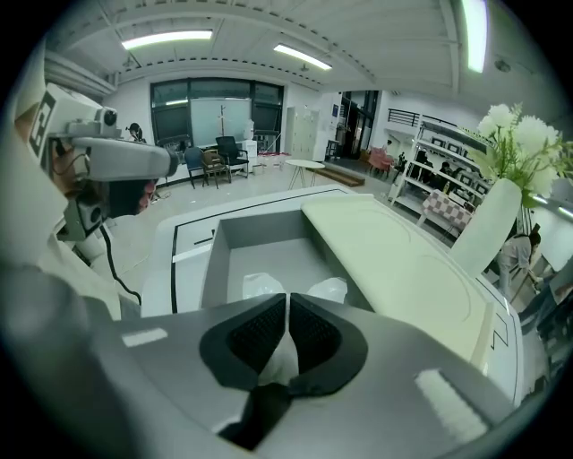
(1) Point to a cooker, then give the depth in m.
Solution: I'd need a view that shows the cooker, and this one doesn't.
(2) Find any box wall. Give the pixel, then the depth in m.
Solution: (260,229), 0.19 meters
